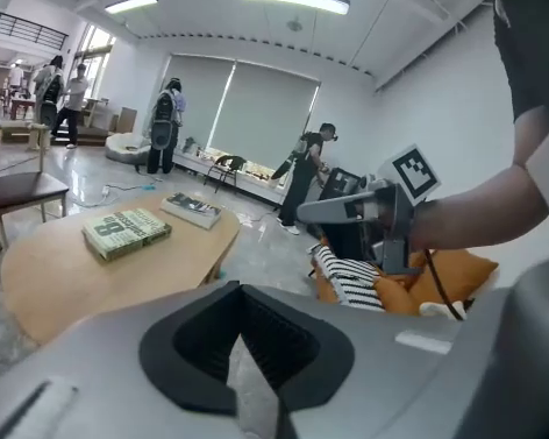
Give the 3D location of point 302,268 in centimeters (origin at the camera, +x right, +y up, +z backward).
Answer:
(28.3, -47.7, -173.2)

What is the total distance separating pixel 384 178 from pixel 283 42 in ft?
12.105

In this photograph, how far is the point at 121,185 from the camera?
157.7 centimetres

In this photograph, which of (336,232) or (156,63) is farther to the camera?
(156,63)

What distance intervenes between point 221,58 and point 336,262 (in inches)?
160.65

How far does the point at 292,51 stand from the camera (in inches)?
98.07

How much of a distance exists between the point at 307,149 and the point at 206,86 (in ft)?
8.724

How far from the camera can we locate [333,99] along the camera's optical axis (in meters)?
2.738

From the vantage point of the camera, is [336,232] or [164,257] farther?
[164,257]

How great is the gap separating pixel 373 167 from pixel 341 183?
591 mm

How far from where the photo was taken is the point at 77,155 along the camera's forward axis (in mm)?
1650

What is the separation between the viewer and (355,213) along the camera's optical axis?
21.2 cm

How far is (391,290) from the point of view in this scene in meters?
0.844

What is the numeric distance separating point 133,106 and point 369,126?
5.149 meters

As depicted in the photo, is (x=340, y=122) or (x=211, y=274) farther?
(x=340, y=122)

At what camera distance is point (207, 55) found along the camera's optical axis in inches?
99.80

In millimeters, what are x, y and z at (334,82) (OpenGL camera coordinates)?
(1200, 2428, -2638)

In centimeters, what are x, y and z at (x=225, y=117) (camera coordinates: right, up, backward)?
(-94.2, 206.9, -307.0)

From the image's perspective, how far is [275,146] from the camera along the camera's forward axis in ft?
10.453

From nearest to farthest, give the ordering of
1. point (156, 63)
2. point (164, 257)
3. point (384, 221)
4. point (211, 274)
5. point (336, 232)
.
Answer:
1. point (384, 221)
2. point (336, 232)
3. point (164, 257)
4. point (211, 274)
5. point (156, 63)

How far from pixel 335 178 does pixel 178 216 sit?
91.12 inches

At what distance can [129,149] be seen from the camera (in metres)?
2.364

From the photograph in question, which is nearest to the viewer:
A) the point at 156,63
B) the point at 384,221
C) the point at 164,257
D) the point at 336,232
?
the point at 384,221
